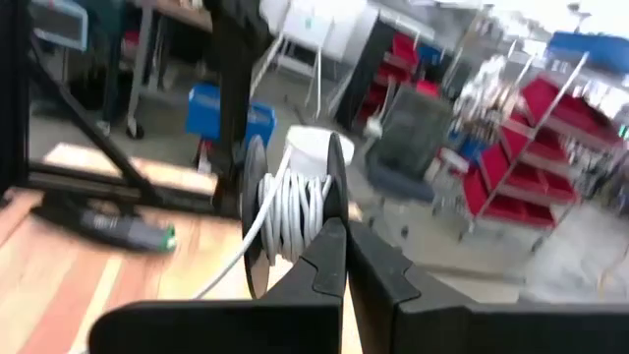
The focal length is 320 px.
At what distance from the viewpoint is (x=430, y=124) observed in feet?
7.93

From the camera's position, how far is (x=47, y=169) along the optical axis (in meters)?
0.58

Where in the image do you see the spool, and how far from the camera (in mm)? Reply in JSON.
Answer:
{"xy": [296, 210], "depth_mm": 115}

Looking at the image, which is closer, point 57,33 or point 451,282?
point 57,33

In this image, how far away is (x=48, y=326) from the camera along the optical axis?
0.38 meters

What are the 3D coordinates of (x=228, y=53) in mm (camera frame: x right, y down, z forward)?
(-133, -192, 485)

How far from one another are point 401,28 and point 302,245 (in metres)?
5.43

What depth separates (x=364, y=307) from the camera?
0.08 meters

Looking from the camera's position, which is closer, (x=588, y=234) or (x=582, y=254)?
(x=582, y=254)

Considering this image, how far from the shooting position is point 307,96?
5.39m

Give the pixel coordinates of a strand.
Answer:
[239, 254]

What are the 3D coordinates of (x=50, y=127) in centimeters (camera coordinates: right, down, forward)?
(-173.1, -33.8, 205.9)

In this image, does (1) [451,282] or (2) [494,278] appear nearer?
(1) [451,282]

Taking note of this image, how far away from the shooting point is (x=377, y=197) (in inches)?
93.49

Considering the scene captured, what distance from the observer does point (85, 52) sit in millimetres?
2099

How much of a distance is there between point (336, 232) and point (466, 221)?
338.6cm

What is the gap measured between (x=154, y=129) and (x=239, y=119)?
2.36 m

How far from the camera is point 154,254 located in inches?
20.94

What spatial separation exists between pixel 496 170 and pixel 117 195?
3077 mm
